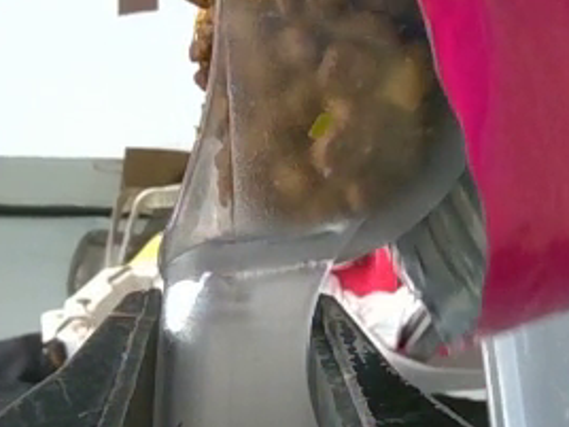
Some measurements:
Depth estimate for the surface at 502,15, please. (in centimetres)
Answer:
around 10 centimetres
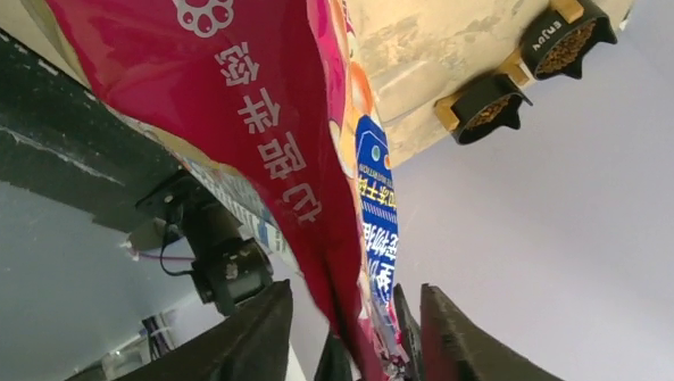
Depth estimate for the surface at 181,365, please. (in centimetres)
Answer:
around 9 centimetres
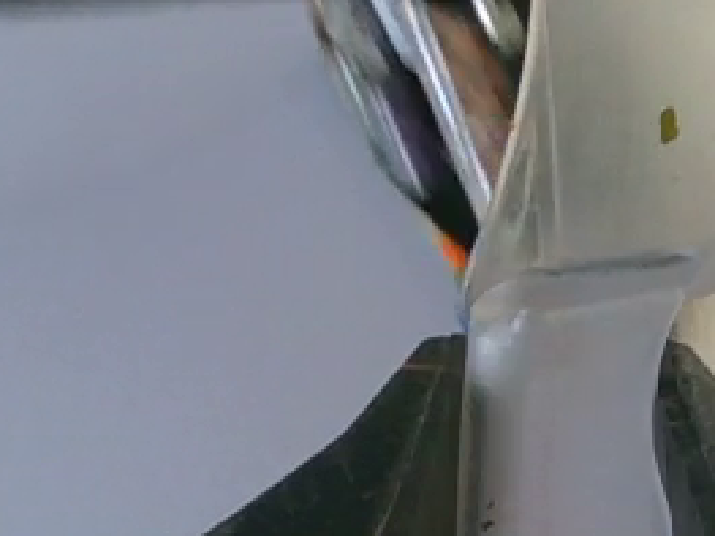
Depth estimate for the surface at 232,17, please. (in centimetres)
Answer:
around 93 centimetres
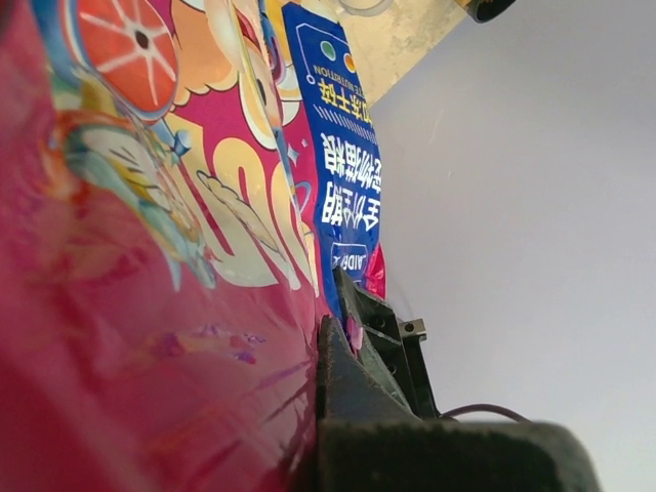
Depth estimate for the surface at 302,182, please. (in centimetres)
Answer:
around 20 centimetres
